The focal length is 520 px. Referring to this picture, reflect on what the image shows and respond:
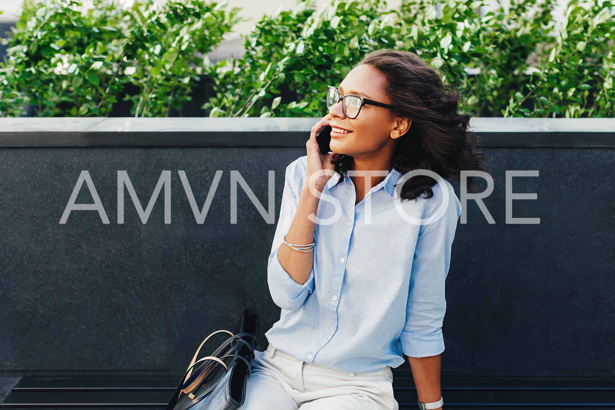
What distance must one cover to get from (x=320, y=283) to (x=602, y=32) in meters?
2.73

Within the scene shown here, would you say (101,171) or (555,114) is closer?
(101,171)

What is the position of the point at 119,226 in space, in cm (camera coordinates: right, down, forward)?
(-95, 11, 265)

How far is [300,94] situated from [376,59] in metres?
2.39

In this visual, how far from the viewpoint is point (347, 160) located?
196cm

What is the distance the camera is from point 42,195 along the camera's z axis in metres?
2.62

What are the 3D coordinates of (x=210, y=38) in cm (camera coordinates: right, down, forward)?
(-72, -124, 388)

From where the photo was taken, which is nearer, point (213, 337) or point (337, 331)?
point (337, 331)

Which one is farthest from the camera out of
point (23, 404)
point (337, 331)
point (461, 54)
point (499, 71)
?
point (499, 71)

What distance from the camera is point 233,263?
106 inches

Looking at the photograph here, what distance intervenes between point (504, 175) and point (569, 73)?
1.30 metres

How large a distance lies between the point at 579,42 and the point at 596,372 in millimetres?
2004

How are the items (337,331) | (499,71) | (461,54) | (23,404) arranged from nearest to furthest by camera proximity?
(337,331)
(23,404)
(461,54)
(499,71)

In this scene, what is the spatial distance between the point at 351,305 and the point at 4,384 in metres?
1.98

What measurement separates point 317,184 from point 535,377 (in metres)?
1.81

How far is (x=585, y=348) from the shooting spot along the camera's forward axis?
274cm

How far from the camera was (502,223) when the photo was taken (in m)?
2.65

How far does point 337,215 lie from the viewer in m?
1.87

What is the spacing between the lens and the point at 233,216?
266 cm

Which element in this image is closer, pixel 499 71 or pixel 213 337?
pixel 213 337

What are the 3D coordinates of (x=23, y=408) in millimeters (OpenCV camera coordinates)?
(-1321, 943, 2428)

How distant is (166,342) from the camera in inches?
108

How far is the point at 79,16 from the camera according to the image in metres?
3.62
